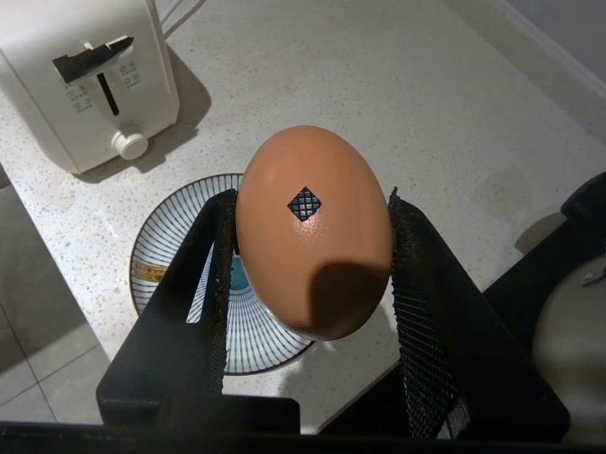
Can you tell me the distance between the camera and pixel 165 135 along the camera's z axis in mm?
426

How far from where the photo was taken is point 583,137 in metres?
0.506

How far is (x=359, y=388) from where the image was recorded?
0.341 meters

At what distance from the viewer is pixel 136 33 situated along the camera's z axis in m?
0.298

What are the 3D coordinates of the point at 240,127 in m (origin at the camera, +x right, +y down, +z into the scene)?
(-0.070, -0.110, 0.448)

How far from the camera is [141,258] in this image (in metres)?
0.346

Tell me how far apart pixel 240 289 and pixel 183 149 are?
0.545ft

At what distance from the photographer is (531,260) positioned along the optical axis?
407mm

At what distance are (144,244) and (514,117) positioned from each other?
44.6 centimetres

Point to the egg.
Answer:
[313, 234]

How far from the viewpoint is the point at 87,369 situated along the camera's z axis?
107.1cm

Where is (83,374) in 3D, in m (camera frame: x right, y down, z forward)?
(-0.600, 0.404, 1.063)

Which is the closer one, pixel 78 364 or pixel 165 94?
pixel 165 94

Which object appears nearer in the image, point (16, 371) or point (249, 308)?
point (249, 308)

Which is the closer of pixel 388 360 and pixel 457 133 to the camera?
pixel 388 360

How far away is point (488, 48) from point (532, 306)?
354 millimetres

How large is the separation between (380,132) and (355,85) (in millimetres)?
72

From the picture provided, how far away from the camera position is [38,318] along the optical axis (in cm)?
110.5
